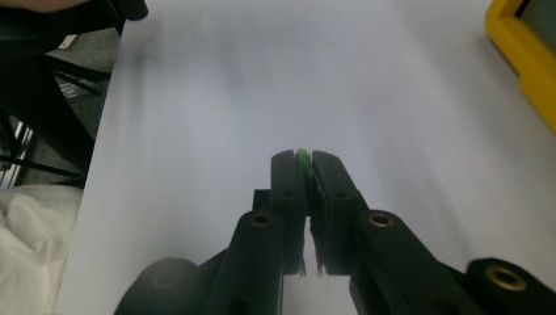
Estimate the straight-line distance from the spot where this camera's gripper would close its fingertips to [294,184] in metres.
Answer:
0.028

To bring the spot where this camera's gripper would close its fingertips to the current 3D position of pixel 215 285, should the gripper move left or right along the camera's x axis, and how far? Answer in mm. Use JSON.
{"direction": "left", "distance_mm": 20}

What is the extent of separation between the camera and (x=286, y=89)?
0.263 m

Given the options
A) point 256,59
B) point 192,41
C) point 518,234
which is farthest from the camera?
point 192,41

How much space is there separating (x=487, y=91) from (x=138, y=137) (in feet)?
0.993

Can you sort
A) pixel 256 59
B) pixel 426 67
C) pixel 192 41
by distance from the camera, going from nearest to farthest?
pixel 426 67, pixel 256 59, pixel 192 41

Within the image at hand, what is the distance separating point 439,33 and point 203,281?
0.317 m

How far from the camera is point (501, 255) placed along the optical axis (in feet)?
0.572

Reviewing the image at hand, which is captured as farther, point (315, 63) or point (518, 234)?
point (315, 63)

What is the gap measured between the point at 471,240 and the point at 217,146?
0.637 feet

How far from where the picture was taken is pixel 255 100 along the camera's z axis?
0.260m

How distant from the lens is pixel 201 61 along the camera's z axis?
29.5 cm

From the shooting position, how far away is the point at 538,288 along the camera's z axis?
0.053 metres

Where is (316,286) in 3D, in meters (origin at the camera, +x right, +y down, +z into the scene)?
(0.024, 0.081, 0.178)

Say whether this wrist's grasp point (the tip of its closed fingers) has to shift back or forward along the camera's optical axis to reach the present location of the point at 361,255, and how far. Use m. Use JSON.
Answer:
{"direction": "back", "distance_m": 0.044}

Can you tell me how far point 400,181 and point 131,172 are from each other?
0.694 ft

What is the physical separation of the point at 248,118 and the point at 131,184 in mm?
110

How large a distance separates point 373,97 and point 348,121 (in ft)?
0.112

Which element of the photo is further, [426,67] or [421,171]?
[426,67]

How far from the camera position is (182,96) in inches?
10.70

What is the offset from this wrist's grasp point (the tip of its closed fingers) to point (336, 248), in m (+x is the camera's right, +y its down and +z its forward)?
(0.007, 0.019, -0.034)

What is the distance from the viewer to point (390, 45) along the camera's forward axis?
278mm

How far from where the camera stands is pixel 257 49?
29.5 centimetres

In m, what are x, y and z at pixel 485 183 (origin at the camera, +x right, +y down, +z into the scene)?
(0.146, 0.018, 0.198)

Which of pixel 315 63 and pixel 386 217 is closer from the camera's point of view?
pixel 386 217

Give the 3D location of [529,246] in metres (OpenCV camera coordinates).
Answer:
(0.156, 0.055, 0.175)

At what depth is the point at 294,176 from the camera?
9.0cm
